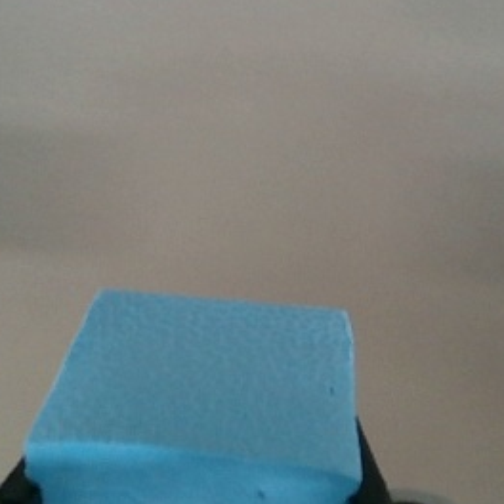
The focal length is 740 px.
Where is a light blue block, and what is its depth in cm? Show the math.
Pixel: (193, 449)
Opposite edges: (27, 469), (359, 469)
Apparent size = 359 − 27 = 332 px
Real size ≈ 5.7 cm
Distance = focal length × real size ÷ apparent size = 740 × 5.7 ÷ 332 = 12.7 cm
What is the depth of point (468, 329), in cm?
40.7
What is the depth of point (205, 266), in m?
0.403
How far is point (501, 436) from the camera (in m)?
0.432
